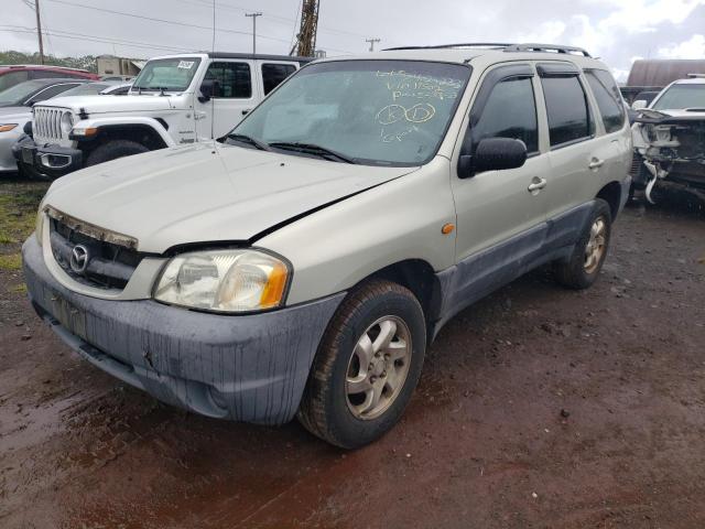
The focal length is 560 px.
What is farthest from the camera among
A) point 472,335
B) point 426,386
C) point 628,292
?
point 628,292

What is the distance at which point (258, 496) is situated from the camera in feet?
7.75

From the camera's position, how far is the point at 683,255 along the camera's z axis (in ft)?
20.4

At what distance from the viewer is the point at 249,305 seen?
81.3 inches

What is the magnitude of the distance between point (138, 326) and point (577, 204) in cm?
328

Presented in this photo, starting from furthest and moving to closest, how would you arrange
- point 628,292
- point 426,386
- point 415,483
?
point 628,292 → point 426,386 → point 415,483

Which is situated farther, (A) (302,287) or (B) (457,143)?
(B) (457,143)

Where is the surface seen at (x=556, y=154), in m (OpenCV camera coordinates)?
(1.36, -0.73, 3.77)

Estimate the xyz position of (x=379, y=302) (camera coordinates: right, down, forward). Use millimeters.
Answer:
(117, 165, 2445)

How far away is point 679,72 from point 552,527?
21.8m

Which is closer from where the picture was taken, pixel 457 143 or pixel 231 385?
pixel 231 385

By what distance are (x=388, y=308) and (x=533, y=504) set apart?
1.03 metres

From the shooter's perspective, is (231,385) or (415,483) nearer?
(231,385)

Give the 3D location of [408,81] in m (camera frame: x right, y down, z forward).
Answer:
(0.32, -1.05, 3.22)

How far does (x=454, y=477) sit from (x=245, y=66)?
669cm

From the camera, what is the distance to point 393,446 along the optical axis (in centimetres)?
271

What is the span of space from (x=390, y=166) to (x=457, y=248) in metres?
0.56

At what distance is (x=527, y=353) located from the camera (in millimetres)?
3760

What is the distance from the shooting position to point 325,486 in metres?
2.44

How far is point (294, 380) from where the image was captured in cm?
220

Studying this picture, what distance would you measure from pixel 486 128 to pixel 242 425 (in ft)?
6.75

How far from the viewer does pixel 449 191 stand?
2.83 m

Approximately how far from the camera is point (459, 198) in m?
2.89
